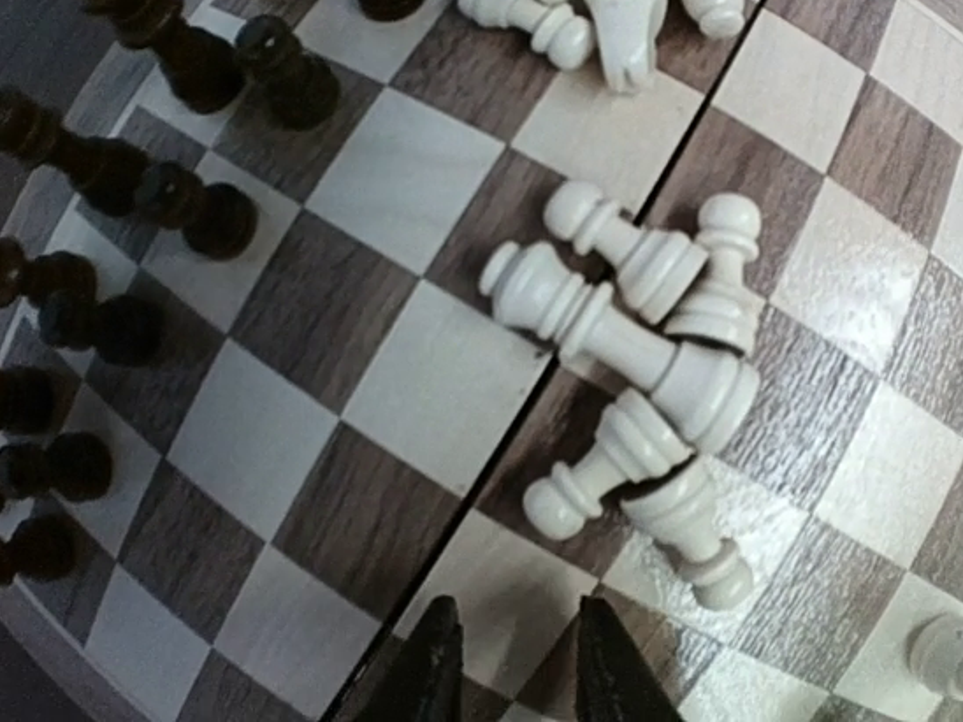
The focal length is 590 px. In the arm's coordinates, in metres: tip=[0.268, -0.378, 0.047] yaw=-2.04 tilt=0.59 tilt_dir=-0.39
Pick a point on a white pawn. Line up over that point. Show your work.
White pawn: pixel (637, 448)
Where the gripper would land: (524, 610)
Error right in the image ≈ 0.019 m
Error up in the image ≈ 0.032 m
Image right, in the arm's axes = (cos(yaw), sin(yaw)) = (cos(-2.04), sin(-2.04)) = (-0.452, -0.892)
Image up, in the arm's axes = (-sin(yaw), cos(yaw)) = (0.892, -0.452)
Move = error right × image right + error up × image up = 0.019 × (-0.452, -0.892) + 0.032 × (0.892, -0.452) = (0.020, -0.031) m
Goal = tip + move = (0.268, -0.378) + (0.020, -0.031) = (0.288, -0.409) m
Length of the move = √(0.020² + (-0.031)²) = 0.037 m
Lined up before the move (within 0.02 m)? 0.037 ≥ 0.02, so no
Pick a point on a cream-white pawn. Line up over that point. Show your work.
Cream-white pawn: pixel (677, 512)
Where the gripper would land: (524, 610)
Error right in the image ≈ 0.025 m
Error up in the image ≈ 0.021 m
Image right, in the arm's axes = (cos(yaw), sin(yaw)) = (cos(-2.04), sin(-2.04)) = (-0.452, -0.892)
Image up, in the arm's axes = (-sin(yaw), cos(yaw)) = (0.892, -0.452)
Move = error right × image right + error up × image up = 0.025 × (-0.452, -0.892) + 0.021 × (0.892, -0.452) = (0.007, -0.032) m
Goal = tip + move = (0.268, -0.378) + (0.007, -0.032) = (0.275, -0.410) m
Length of the move = √(0.007² + (-0.032)²) = 0.033 m
Lined up before the move (within 0.02 m)? 0.033 ≥ 0.02, so no
